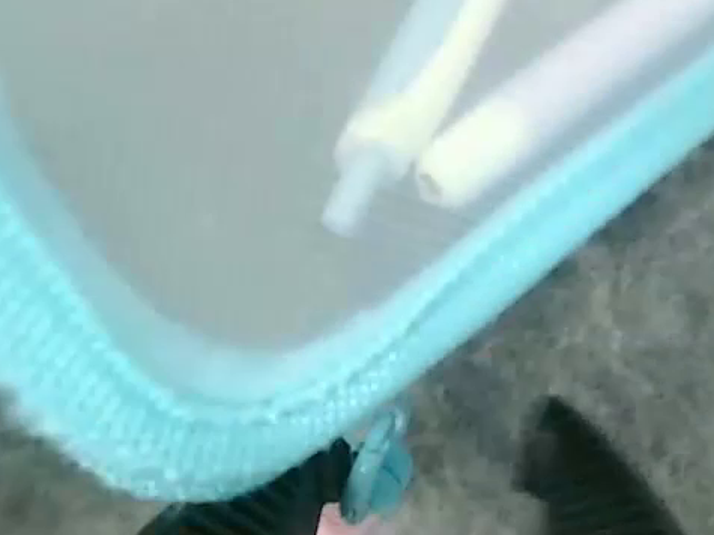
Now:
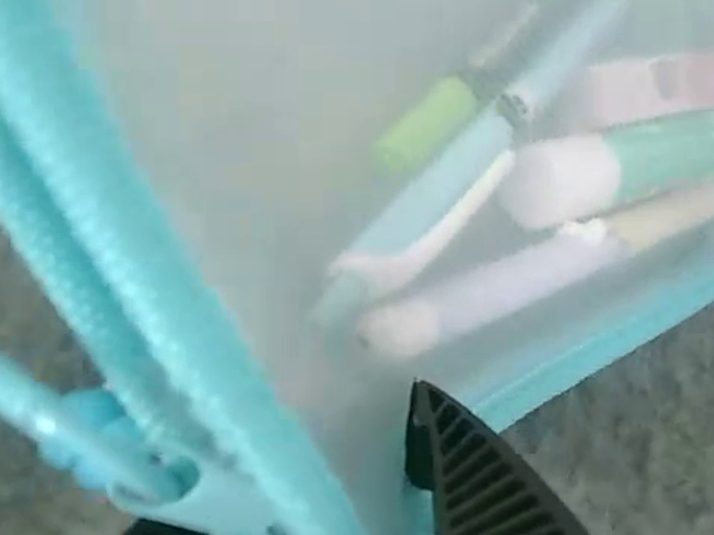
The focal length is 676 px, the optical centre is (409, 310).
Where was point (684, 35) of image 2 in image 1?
out of view
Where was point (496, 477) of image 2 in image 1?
on the gripper
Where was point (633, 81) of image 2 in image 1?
out of view
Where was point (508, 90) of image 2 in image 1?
out of view
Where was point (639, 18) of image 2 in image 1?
out of view
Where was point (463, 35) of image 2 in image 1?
out of view
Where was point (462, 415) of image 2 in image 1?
on the gripper
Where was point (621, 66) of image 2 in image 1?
out of view
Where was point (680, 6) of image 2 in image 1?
out of view
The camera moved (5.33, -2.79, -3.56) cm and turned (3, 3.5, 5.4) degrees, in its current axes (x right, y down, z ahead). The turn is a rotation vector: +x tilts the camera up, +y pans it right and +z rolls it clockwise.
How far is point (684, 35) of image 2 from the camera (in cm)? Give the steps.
In image 1: out of view, so can't triangulate
Depth ≈ 20.2 cm
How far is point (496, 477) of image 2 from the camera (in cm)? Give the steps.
In image 1: it moves with the camera, so can't triangulate
Depth ≈ 10.6 cm
